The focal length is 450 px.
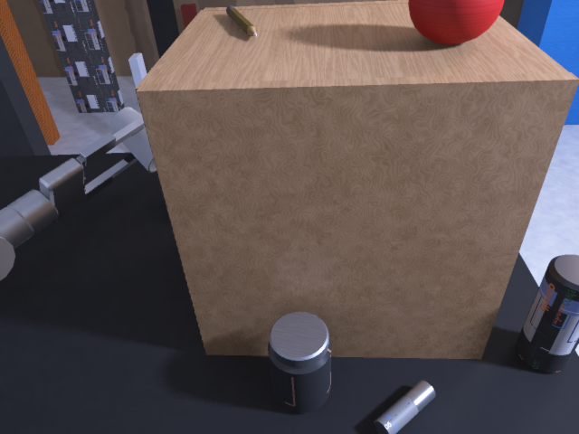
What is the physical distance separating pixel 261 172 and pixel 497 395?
34.8 centimetres

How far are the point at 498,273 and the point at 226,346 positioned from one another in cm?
30.4

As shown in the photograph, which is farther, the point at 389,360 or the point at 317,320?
the point at 389,360

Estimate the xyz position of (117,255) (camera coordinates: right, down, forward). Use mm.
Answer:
(-263, 59, 686)

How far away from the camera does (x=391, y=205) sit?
0.388 m

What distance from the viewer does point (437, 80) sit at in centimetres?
32.4

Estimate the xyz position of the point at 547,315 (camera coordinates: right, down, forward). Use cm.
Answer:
(25.9, 9.8, 45.2)

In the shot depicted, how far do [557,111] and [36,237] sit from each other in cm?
73.6

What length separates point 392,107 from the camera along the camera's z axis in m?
0.334

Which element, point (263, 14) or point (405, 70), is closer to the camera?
point (405, 70)

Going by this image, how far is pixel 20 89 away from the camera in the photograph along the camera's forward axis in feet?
4.499

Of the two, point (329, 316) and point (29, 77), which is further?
point (29, 77)

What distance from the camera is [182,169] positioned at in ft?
1.237

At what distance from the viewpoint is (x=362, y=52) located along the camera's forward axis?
383 mm

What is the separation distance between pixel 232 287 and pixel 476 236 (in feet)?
0.785

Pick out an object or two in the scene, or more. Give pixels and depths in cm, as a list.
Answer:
- can [553, 318]: 44.8 cm
- jar [300, 362]: 41.6 cm
- pencil [241, 21]: 45.0 cm
- battery [405, 409]: 44.9 cm

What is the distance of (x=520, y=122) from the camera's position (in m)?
0.336

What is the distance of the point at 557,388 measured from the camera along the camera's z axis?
0.480 m
